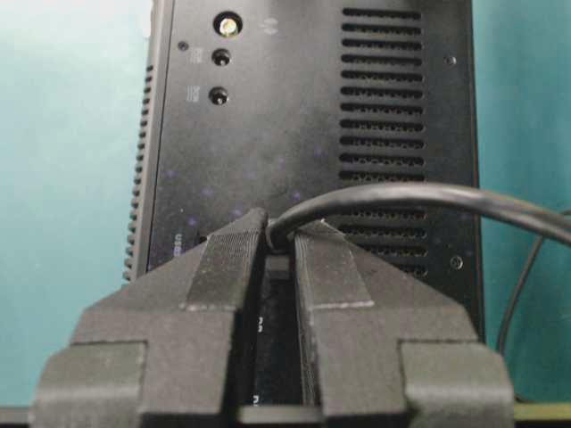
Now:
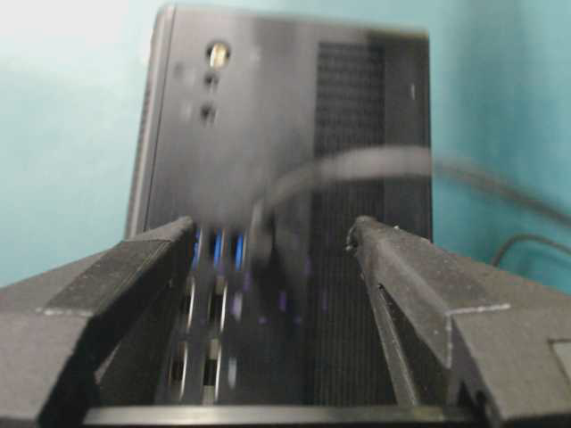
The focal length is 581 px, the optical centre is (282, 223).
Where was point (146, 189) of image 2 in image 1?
[151, 190]
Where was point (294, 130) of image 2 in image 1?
[317, 115]
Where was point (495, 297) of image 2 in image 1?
on the gripper
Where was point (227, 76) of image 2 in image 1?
[239, 55]
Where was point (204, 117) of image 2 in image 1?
[214, 103]
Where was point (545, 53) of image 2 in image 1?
out of view
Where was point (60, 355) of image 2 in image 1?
on the gripper
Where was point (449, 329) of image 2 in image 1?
on the gripper
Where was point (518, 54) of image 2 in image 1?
out of view
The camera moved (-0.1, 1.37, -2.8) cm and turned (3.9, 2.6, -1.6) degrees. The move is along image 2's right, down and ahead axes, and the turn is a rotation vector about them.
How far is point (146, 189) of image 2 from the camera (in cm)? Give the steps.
In image 1: (151, 190)
Lens distortion: small
Corrected for the turn = (151, 190) rotated by (-3.9, -2.6, 1.6) degrees = (124, 225)
Shift in y = 225 - 189 = 36 px
Pixels from centre = 225 - 223 = 2 px
Depth = (focal length * move down - pixels from centre * move ahead) / shift = (581 * 1.37 - 2 * (-2.8)) / 36 = (795.97 - (-5.6)) / 36 = 801.57 / 36 = 22.3 cm
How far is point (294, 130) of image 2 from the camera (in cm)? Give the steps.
In image 1: (317, 115)
Lens distortion: small
Corrected for the turn = (317, 115) rotated by (-3.9, -2.6, 1.6) degrees = (293, 156)
Shift in y = 156 - 130 = 26 px
Pixels from centre = 156 - 223 = -67 px
Depth = (focal length * move down - pixels from centre * move ahead) / shift = (581 * 1.37 - (-67) * (-2.8)) / 26 = (795.97 - 187.6) / 26 = 608.37 / 26 = 23.4 cm
